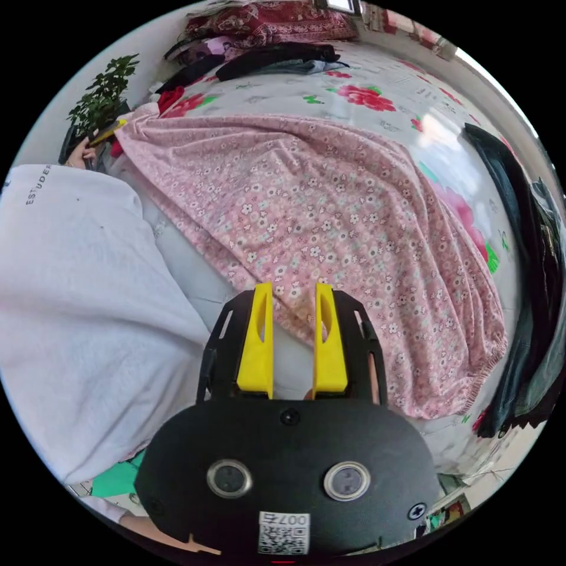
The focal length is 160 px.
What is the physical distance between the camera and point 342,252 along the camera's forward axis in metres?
0.17

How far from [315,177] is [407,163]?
0.525 ft

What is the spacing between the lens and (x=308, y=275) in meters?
0.17

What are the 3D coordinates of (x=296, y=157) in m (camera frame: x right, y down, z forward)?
(0.017, -0.170, 0.175)

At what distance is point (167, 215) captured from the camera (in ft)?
0.66

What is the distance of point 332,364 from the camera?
2.53 inches

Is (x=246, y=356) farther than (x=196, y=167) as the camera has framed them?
No

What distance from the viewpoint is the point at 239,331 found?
81 millimetres

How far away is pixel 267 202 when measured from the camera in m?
0.18

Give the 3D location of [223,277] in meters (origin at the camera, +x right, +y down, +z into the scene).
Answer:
(-0.070, -0.013, 0.186)

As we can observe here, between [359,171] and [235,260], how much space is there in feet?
0.62

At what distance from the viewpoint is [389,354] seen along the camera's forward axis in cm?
14.9

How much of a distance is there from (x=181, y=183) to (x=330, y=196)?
0.745 feet

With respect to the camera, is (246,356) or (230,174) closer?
(246,356)

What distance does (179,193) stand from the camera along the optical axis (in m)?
0.20

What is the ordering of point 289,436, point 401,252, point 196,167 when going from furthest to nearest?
point 196,167 > point 401,252 > point 289,436

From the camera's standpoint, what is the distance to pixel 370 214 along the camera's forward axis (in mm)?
165

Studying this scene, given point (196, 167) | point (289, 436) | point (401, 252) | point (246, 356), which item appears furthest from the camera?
point (196, 167)

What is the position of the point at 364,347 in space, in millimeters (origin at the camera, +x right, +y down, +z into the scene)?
(39, 28, 70)

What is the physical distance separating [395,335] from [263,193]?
0.737 ft

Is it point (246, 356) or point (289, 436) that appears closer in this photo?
point (289, 436)

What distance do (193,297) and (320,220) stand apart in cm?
17.9

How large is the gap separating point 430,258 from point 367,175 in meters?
0.12
